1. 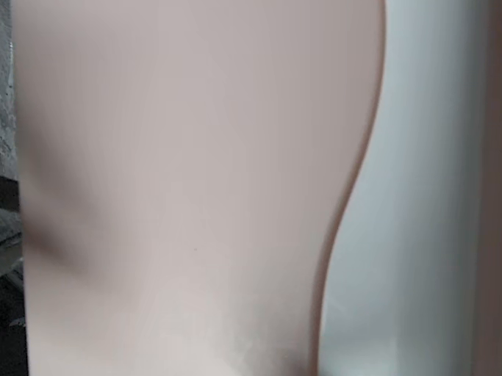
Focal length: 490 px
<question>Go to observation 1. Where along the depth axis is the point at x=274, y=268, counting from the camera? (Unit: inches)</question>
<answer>That's 4.1 in.</answer>
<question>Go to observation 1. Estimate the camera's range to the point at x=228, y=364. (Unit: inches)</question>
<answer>About 4.6 in.</answer>
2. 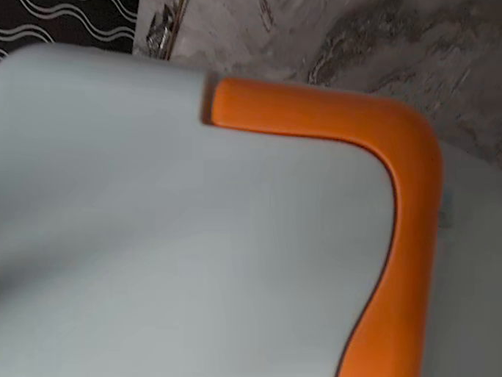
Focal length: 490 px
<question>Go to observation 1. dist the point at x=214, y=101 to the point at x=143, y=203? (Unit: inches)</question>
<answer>1.4 in or so.</answer>
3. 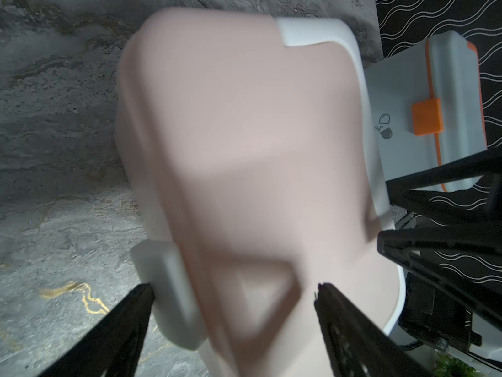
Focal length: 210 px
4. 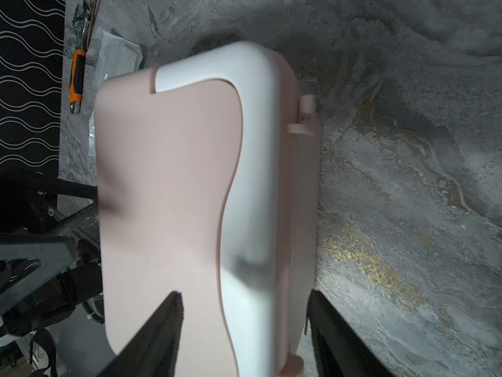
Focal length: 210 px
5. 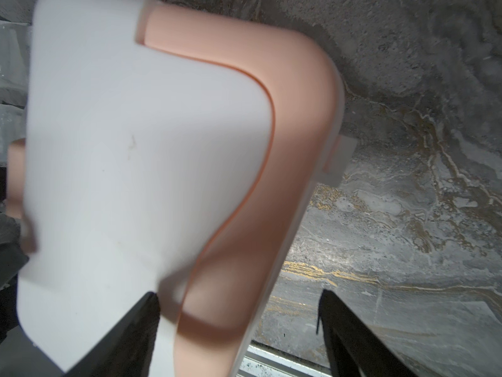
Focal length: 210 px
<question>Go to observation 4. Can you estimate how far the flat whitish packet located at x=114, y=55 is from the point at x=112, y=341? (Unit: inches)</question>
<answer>Close to 15.9 in.</answer>
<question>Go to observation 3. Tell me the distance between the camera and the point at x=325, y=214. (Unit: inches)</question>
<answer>Approximately 4.7 in.</answer>
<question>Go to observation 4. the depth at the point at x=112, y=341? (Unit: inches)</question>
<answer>Approximately 7.1 in.</answer>
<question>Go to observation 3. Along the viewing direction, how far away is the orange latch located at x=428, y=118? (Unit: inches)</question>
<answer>12.6 in, roughly.</answer>
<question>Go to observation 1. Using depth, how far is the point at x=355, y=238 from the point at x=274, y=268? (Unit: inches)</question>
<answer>I'd say 0.8 in.</answer>
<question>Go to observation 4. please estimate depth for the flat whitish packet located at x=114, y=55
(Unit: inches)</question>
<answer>It's 14.2 in away.</answer>
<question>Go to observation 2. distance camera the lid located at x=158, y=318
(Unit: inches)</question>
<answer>It's roughly 6.3 in from the lens.</answer>
